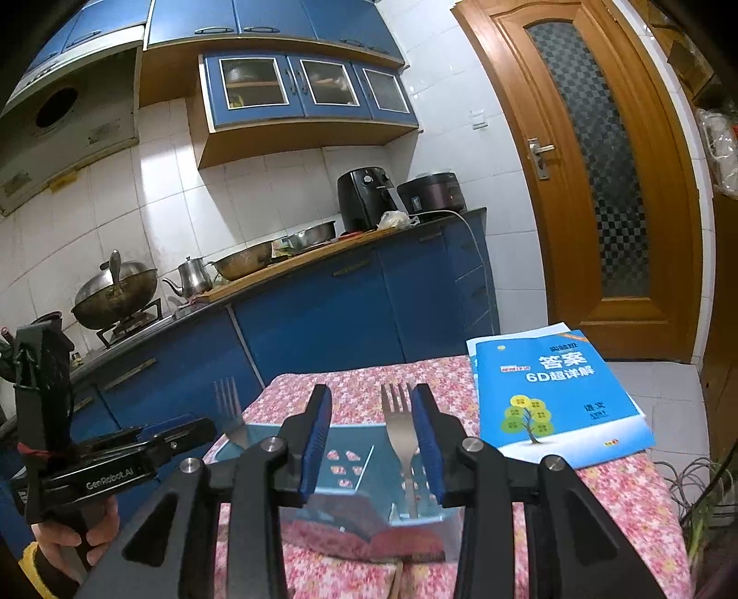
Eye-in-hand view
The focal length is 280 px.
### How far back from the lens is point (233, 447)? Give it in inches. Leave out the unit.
8.9

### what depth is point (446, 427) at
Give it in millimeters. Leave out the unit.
89

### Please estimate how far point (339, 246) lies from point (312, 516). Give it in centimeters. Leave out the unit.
69.3

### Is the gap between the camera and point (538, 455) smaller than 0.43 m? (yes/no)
yes

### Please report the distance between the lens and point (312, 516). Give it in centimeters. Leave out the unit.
15.6

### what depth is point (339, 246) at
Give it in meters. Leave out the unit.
0.759

